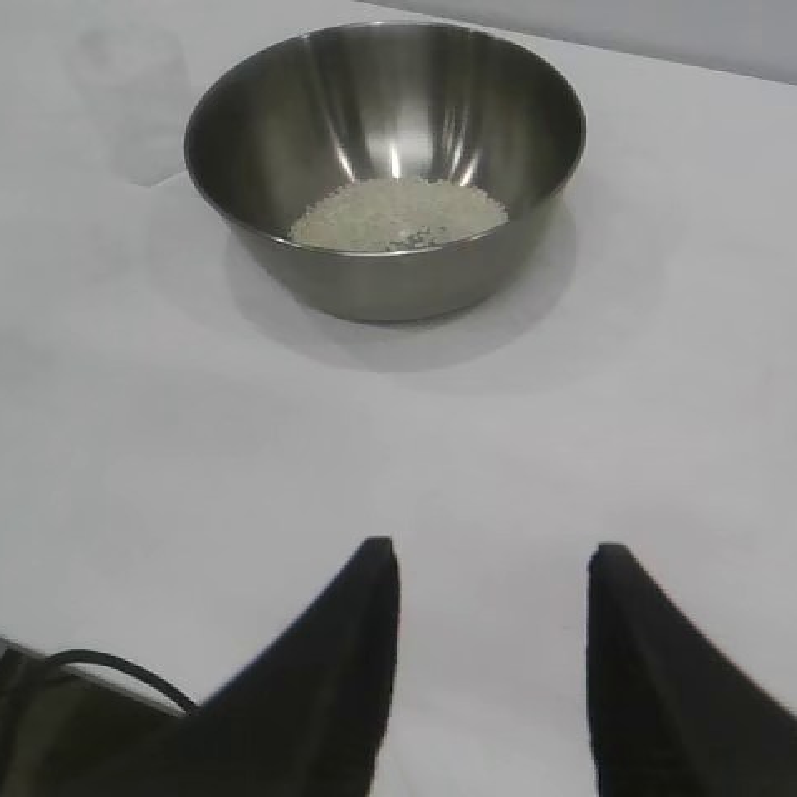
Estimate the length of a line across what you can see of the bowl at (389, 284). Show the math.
Physical size ≈ 16.5 cm
Edges: (188, 171), (573, 171)
Size in pixels = 573 − 188 = 385 px
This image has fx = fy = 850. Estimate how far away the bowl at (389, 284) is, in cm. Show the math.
Depth = focal length × physical size / size in pixels = 850 × 16.5 / 385 = 36.4 cm
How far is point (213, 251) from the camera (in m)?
0.434
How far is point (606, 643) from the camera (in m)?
0.105
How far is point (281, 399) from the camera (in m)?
0.373
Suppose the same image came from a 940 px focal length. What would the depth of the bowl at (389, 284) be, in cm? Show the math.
Depth = focal length × physical size / size in pixels = 940 × 16.5 / 385 = 40.3 cm
